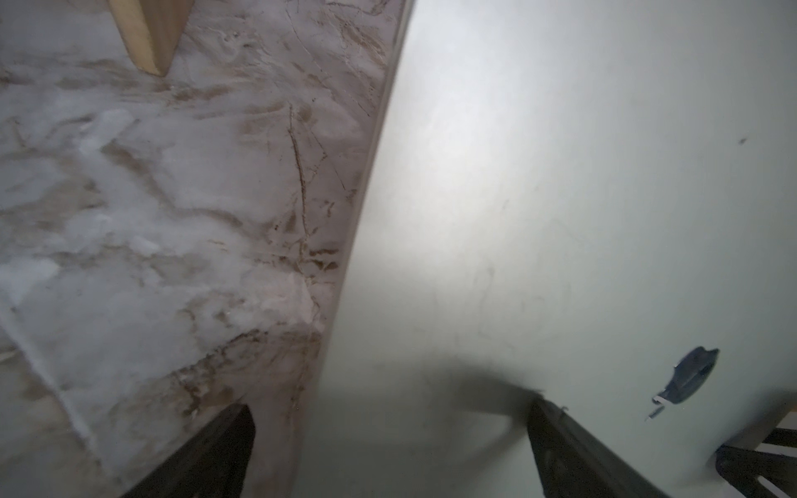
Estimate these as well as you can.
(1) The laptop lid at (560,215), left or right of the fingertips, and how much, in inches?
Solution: right: 2
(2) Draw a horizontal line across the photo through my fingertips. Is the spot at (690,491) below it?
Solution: yes
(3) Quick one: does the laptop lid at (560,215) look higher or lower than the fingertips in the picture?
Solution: higher
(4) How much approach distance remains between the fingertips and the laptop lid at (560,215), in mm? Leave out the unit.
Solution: 13
